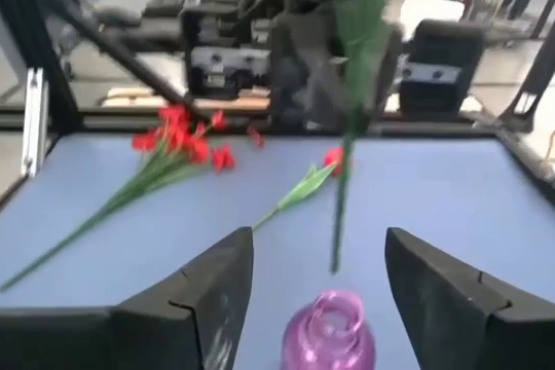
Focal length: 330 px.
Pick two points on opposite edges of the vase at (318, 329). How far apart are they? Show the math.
Real size ≈ 5.3 cm
Opposite edges: (286, 329), (370, 329)
Size in pixels = 370 - 286 = 84 px
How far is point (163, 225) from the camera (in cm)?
39.7
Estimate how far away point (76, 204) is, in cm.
41.6
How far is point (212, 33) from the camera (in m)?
0.198
